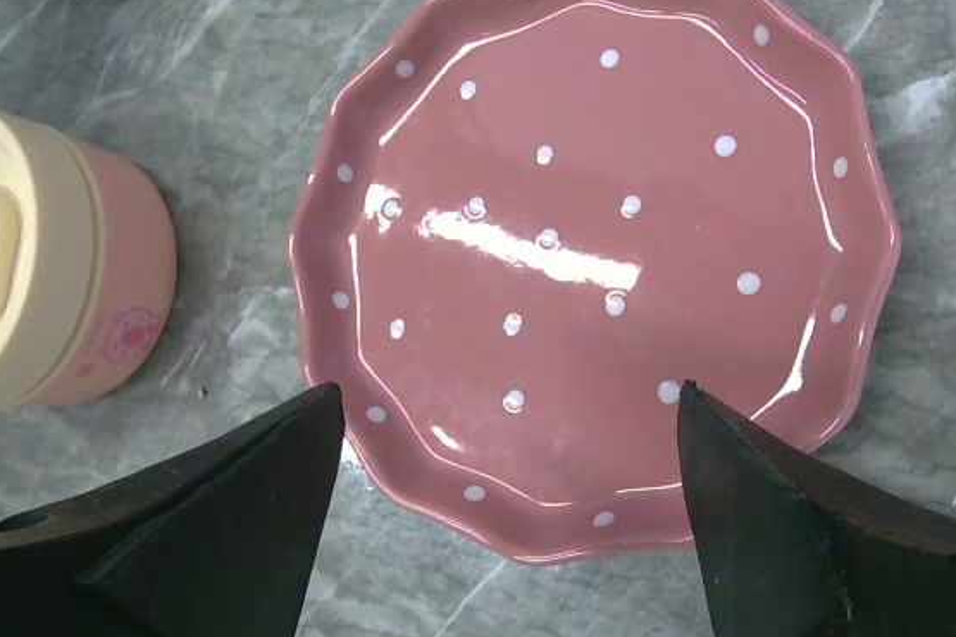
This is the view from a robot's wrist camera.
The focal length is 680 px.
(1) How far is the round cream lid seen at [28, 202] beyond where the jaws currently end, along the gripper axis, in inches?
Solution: about 3.9 in
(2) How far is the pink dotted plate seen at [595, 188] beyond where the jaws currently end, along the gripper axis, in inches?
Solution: about 3.7 in
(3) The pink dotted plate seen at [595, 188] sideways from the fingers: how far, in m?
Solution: 0.026 m right
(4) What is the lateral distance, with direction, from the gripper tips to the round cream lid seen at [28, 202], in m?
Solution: 0.171 m left
